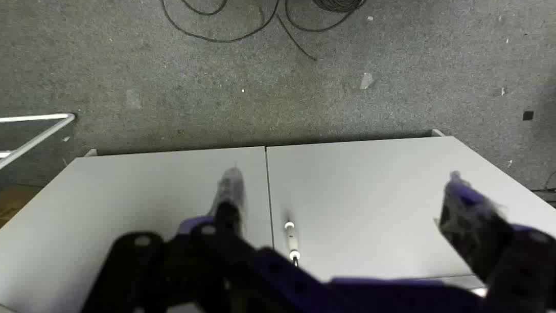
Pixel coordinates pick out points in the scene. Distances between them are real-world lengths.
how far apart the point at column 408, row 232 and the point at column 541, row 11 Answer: 0.944 meters.
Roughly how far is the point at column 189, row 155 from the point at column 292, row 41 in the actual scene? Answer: 0.477 meters.
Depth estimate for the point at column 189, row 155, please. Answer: 1.121 meters.
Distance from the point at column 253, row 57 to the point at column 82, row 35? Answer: 0.524 meters.
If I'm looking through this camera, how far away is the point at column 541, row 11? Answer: 1.208 meters.
